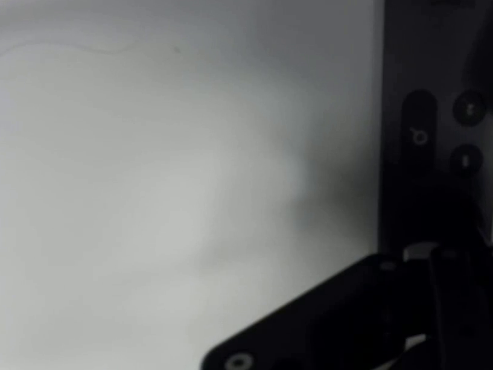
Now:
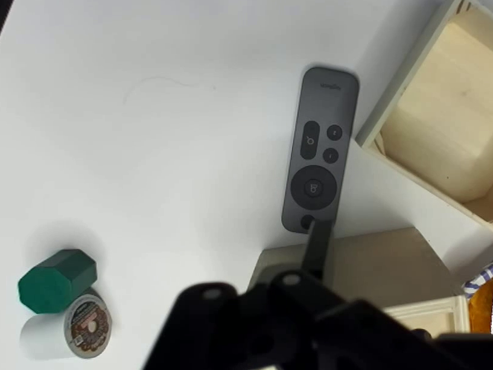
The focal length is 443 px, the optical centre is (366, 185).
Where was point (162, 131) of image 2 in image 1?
[80, 166]
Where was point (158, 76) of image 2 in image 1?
[40, 36]
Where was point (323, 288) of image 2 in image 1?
on the gripper
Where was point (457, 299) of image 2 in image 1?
out of view
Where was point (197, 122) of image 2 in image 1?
[157, 131]
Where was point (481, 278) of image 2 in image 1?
out of view
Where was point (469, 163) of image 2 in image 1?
out of view
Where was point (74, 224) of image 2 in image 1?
out of view
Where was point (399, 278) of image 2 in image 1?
out of view
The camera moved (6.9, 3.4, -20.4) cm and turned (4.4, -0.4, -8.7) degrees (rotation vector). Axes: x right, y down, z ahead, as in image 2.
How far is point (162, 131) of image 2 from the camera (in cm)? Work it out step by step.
In image 1: (80, 166)
Lens distortion: small
With the camera's turn undone = (80, 166) rotated by (-4.4, 0.4, 8.7) degrees = (89, 157)
Shift in x = 89 − 162 = -73 px
Pixels from centre = 89 − 366 = -277 px
Depth = (focal length × move right − pixels from centre × move ahead) ÷ shift = (443 × 6.9 − (-277) × (-20.4)) ÷ (-73) = (3056.7 − 5650.8) ÷ (-73) = -2594.1 ÷ (-73) = 35.5 cm
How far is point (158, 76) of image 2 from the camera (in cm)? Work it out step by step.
In image 1: (40, 36)
Lens distortion: small
With the camera's turn undone = (40, 36) rotated by (-4.4, 0.4, 8.7) degrees = (76, 28)
Shift in x = 76 − 158 = -82 px
Pixels from centre = 76 − 366 = -290 px
Depth = (focal length × move right − pixels from centre × move ahead) ÷ shift = (443 × 6.9 − (-290) × (-20.4)) ÷ (-82) = (3056.7 − 5916) ÷ (-82) = -2859.3 ÷ (-82) = 34.9 cm
